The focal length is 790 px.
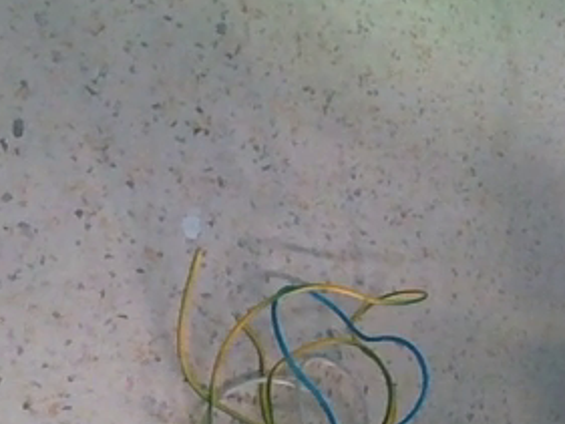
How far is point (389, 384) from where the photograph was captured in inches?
12.22

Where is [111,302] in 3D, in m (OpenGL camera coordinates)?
(-0.050, -0.027, -0.234)

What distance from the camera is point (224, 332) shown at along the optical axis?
261 mm

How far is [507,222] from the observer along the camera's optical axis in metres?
0.385

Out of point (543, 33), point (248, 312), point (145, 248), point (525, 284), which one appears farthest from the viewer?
point (543, 33)

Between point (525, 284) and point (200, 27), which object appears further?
point (525, 284)

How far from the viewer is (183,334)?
25.0 centimetres

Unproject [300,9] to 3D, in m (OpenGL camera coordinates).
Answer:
(0.007, 0.078, -0.302)

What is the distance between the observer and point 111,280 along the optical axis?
0.235m

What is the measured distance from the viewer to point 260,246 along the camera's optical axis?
0.276 m

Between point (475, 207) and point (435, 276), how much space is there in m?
0.047

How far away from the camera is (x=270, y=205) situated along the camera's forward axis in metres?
0.280

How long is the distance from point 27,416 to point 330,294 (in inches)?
4.83

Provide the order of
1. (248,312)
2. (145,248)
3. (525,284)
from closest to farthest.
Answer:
(145,248)
(248,312)
(525,284)

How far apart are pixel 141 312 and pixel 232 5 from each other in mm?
114

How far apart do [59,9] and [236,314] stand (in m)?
0.112

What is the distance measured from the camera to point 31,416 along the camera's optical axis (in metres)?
0.214

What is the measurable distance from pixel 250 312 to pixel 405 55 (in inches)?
5.65

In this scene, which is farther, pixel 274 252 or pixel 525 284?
pixel 525 284

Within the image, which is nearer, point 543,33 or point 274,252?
point 274,252

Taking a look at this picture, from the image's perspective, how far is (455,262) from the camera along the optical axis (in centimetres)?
35.3

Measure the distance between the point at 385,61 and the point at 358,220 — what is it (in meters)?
0.072

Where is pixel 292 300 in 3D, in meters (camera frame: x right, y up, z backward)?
(0.004, -0.032, -0.283)
